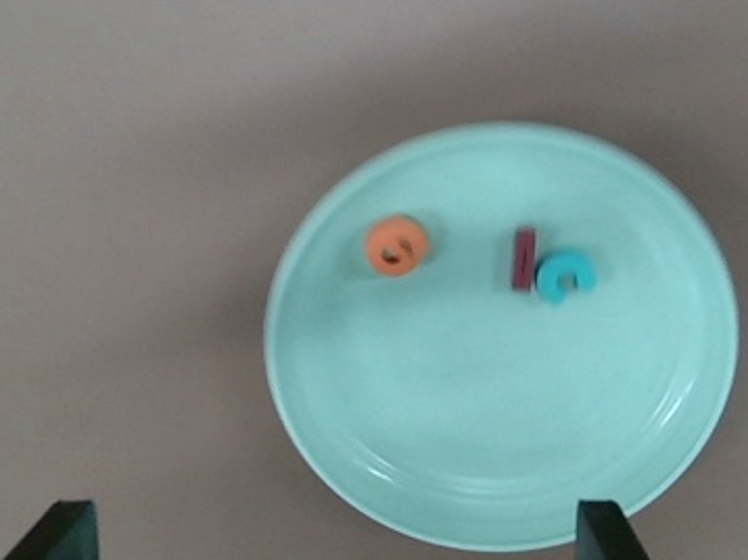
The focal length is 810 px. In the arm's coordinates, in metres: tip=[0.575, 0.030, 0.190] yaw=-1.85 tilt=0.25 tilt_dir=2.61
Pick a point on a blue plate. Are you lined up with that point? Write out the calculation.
Blue plate: at (460, 406)
Where the gripper would land: (392, 218)
Error right in the picture ≈ 0.029 m
Error up in the picture ≈ -0.090 m
Picture right, in the arm's axes = (cos(yaw), sin(yaw)) = (cos(-1.85), sin(-1.85)) = (-0.276, -0.961)
Picture up, in the arm's axes = (-sin(yaw), cos(yaw)) = (0.961, -0.276)
Move = error right * picture right + error up * picture up = 0.029 * (-0.276, -0.961) + (-0.090) * (0.961, -0.276) = (-0.094, -0.003) m
Goal = tip + move = (0.575, 0.030) + (-0.094, -0.003) = (0.481, 0.027) m
Distance to move = sqrt((-0.094)^2 + (-0.003)^2) = 0.094 m
Lined up (within 0.02 m)? 0.094 >= 0.02, so no
